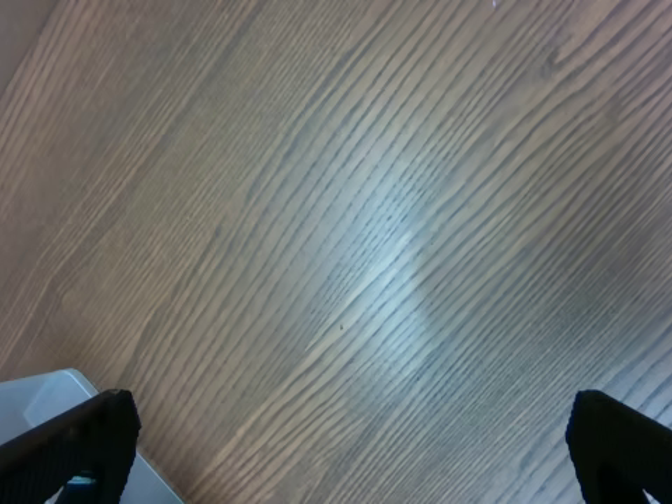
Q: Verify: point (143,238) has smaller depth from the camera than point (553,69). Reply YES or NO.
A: NO
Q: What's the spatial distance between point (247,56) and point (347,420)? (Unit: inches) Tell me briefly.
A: Straight-line distance, point (247,56) to point (347,420): 11.7in.
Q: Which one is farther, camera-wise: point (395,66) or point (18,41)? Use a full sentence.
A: Comparing point (18,41) and point (395,66), the more distant object is point (18,41).
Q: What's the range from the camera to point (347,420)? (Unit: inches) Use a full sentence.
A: The distance from the camera to point (347,420) comes out to 13.7in.
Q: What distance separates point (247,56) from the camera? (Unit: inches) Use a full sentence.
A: The estimated depth of point (247,56) from the camera is 14.3in.
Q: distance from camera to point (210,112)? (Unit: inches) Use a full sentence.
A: The depth of point (210,112) is 14.7in.
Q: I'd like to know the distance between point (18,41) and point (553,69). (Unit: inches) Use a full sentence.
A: The direct distance between point (18,41) and point (553,69) works out to 18.0in.
